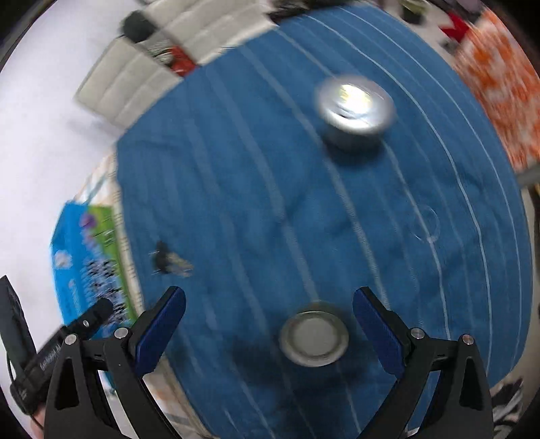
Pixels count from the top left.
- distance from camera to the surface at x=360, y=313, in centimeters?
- approximately 9.7 centimeters
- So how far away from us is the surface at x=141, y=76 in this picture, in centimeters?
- approximately 60.3 centimeters
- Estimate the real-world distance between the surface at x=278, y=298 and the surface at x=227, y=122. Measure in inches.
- approximately 8.2 inches
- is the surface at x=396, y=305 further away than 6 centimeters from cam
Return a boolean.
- true
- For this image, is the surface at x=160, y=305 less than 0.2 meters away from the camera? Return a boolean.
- true
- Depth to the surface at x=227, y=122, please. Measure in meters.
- approximately 0.227 meters
